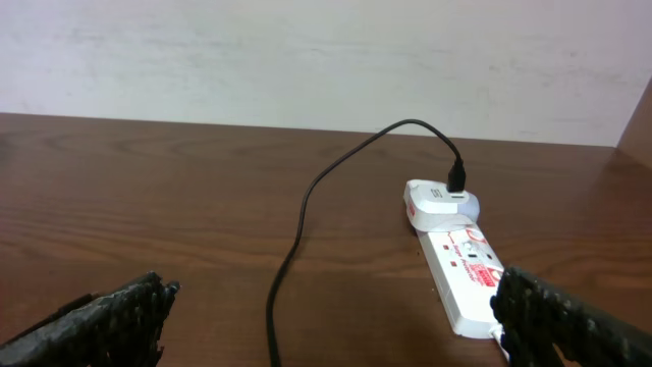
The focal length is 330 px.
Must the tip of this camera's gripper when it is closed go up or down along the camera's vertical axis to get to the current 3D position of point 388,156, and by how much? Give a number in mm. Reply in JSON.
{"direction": "up", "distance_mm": 77}

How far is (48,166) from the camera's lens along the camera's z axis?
0.47 metres

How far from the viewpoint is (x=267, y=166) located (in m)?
0.50

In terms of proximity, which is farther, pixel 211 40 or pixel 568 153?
pixel 568 153

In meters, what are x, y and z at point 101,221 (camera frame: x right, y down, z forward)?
(-0.253, 0.045, 0.374)

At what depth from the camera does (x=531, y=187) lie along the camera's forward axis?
1.579 feet

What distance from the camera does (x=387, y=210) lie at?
0.42 metres

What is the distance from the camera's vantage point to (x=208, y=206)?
40.9cm

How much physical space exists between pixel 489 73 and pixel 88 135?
69.5cm

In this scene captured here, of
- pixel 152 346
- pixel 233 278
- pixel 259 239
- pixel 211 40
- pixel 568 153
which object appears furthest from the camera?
pixel 568 153

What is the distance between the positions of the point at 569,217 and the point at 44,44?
2.754ft

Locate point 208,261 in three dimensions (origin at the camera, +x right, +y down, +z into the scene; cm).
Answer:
(-11.5, 8.0, 33.1)

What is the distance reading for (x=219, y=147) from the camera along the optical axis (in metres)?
0.55

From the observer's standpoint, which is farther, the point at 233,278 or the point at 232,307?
the point at 233,278

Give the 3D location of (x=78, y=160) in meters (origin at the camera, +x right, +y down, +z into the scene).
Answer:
(-0.364, -0.032, 0.488)

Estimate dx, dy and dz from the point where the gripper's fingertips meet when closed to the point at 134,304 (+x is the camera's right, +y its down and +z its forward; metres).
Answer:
(-0.045, -0.005, -0.016)

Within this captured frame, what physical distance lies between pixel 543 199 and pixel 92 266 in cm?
55.1

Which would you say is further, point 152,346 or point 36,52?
point 36,52

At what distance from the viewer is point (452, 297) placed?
0.28 meters

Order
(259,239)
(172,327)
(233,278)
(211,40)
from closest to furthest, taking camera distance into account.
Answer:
(172,327) < (233,278) < (259,239) < (211,40)

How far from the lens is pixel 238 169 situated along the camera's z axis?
0.49 m

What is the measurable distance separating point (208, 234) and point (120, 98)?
1.288 feet

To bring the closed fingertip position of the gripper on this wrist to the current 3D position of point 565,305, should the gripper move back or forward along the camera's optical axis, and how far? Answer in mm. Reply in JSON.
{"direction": "back", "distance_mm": 24}

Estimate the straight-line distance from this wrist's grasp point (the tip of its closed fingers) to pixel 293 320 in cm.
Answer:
20.3

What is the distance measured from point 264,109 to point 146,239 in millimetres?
325

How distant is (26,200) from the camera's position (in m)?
0.40

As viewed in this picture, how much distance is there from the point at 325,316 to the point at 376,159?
0.996ft
